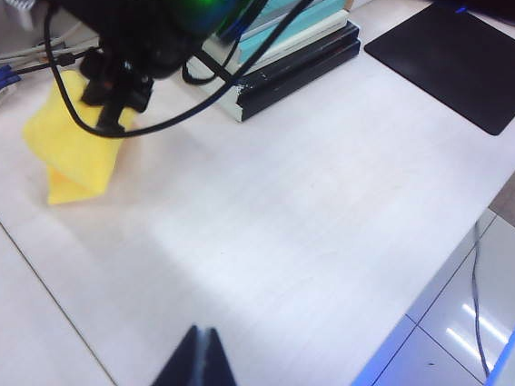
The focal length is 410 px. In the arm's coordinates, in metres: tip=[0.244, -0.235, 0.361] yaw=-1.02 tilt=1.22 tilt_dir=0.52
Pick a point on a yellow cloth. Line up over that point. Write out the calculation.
Yellow cloth: at (78, 158)
Where the gripper would land: below the image
Error right in the image ≈ -0.145 m
Error up in the image ≈ 0.258 m
Image right, in the arm's axes = (cos(yaw), sin(yaw)) = (cos(-1.02), sin(-1.02)) = (0.523, -0.852)
Image up, in the arm's axes = (-sin(yaw), cos(yaw)) = (0.852, 0.523)
Move = error right × image right + error up × image up = -0.145 × (0.523, -0.852) + 0.258 × (0.852, 0.523) = (0.144, 0.258) m
Goal = tip + move = (0.244, -0.235) + (0.144, 0.258) = (0.388, 0.023) m
Distance to move = √(0.144² + 0.258²) = 0.295 m
Lined up to begin with (within 0.02 m)? 0.295 ≥ 0.02, so no
